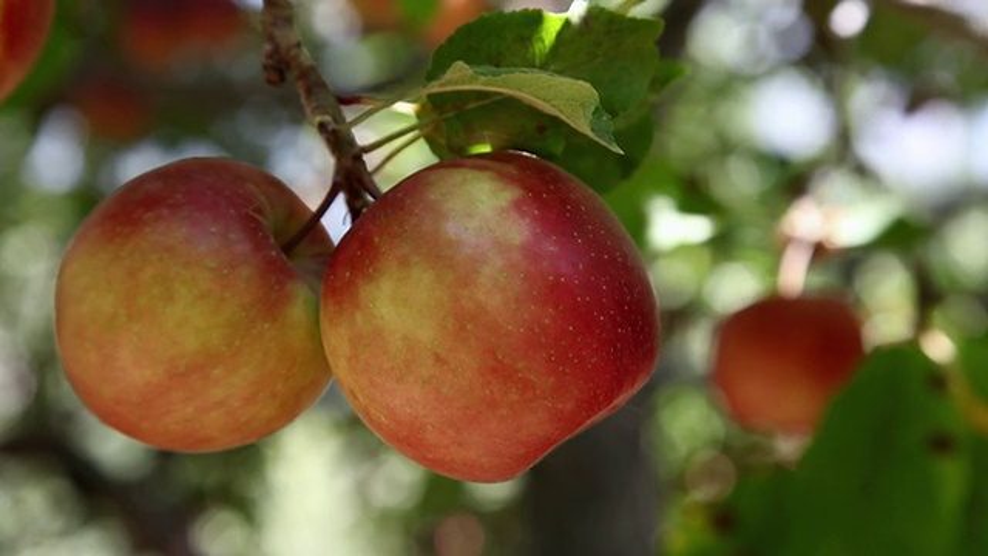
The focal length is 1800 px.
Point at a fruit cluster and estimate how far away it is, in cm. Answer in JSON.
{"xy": [375, 309], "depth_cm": 38.5}
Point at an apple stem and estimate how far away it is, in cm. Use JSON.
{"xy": [312, 220], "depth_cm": 42.9}
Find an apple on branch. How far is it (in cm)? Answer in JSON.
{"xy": [488, 314], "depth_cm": 38.0}
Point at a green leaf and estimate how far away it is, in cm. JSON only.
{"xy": [534, 96], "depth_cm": 37.9}
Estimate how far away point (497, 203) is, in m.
0.39
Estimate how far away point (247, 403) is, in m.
0.42
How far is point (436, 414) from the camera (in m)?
0.39
